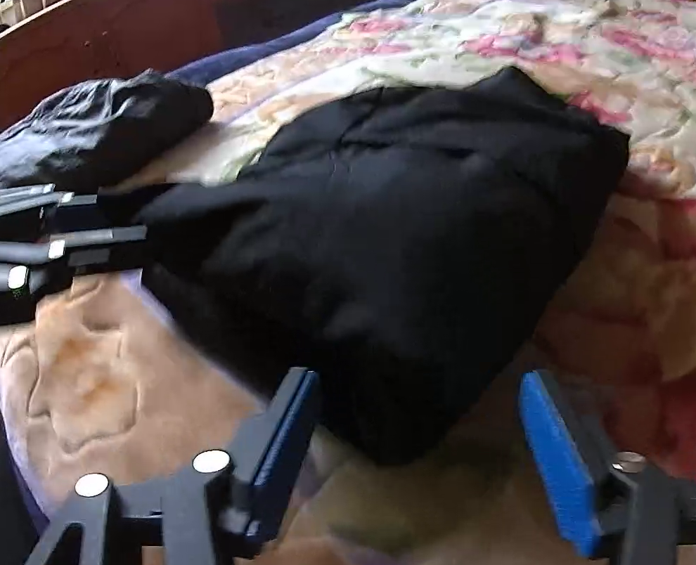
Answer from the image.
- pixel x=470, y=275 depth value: 15.7 cm
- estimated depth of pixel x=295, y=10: 133.8 cm
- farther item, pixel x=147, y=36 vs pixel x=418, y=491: pixel x=147, y=36
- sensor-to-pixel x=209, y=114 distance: 44.3 cm
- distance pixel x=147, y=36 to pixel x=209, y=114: 84.2 cm
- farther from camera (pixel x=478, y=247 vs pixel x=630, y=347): pixel x=630, y=347
